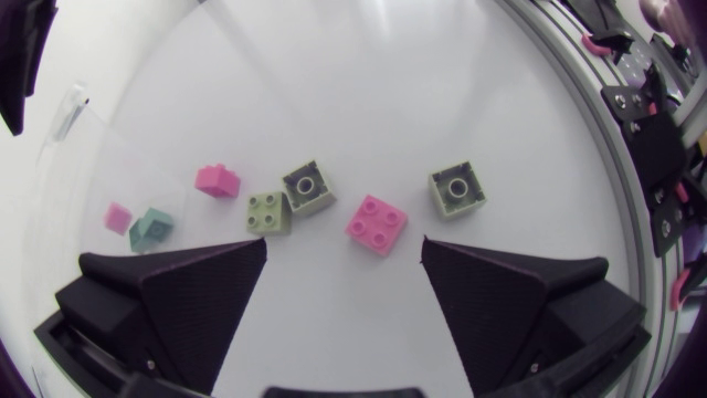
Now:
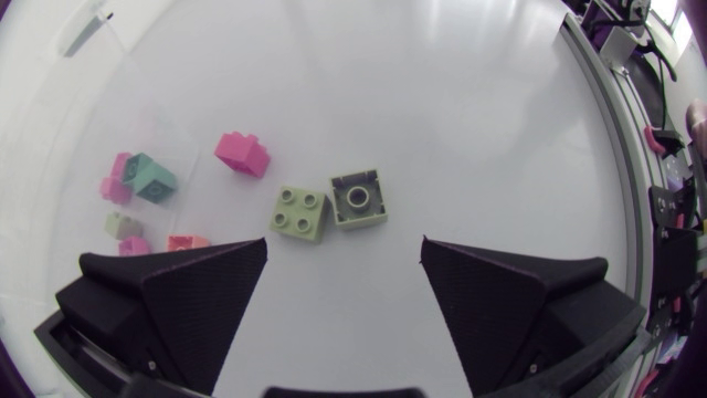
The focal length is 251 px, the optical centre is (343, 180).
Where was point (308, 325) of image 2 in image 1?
[296, 305]
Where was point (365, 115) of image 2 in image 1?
[305, 122]
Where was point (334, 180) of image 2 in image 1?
[284, 178]
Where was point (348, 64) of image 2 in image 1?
[285, 85]
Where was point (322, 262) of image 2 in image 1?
[294, 248]
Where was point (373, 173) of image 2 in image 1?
[313, 163]
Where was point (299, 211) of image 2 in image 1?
[264, 210]
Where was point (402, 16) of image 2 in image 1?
[325, 28]
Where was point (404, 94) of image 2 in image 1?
[334, 94]
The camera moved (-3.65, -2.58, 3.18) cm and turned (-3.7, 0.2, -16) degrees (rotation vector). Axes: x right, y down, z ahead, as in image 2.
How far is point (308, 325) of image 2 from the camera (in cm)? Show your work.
Same point in image 1: (296, 305)
Lens distortion: too large to triangulate
Depth: about 14.7 cm
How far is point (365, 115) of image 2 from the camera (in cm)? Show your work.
Same point in image 1: (305, 122)
Lens distortion: small
Corrected for the turn = (305, 122) rotated by (3.7, -0.2, 16) degrees = (323, 96)
Parallax in x = 323 - 365 = -42 px
Pixels from centre = 323 - 343 = -20 px
Depth = (focal length * move right - pixels from centre * move ahead) / parallax = (251 * (-3.65) - (-20) * 3.18) / (-42) = (-916.15 - (-63.6)) / (-42) = -852.55 / (-42) = 20.3 cm
